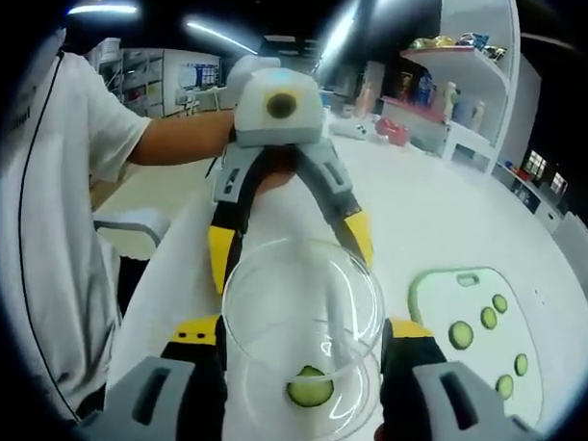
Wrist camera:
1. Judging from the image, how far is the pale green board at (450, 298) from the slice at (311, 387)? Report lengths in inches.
6.6 inches.
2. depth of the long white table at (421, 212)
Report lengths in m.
0.292 meters.
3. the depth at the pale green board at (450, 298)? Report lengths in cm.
15.6 centimeters.
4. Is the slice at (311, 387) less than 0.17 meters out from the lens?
Yes.
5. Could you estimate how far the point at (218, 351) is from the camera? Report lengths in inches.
2.8 inches.
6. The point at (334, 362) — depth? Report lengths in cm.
11.2 centimeters.
